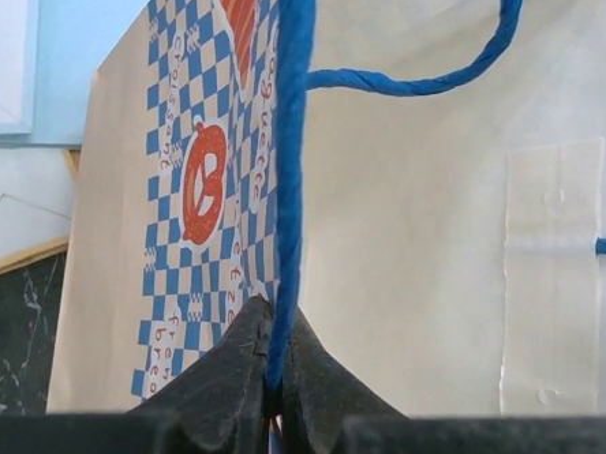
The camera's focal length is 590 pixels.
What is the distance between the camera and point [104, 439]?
0.032 meters
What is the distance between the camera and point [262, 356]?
0.106 meters
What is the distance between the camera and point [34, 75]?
0.452 meters
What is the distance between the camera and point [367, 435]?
0.034 meters
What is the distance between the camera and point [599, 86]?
0.198 meters
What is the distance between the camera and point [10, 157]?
0.439 meters
